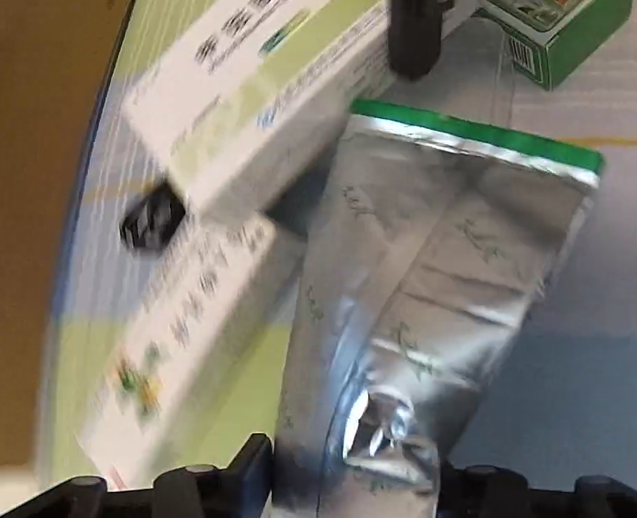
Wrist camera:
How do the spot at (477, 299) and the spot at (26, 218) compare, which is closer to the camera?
the spot at (477, 299)
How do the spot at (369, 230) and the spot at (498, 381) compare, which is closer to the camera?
the spot at (369, 230)
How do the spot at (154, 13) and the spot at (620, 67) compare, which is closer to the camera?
the spot at (620, 67)
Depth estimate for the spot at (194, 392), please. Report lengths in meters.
0.172 m
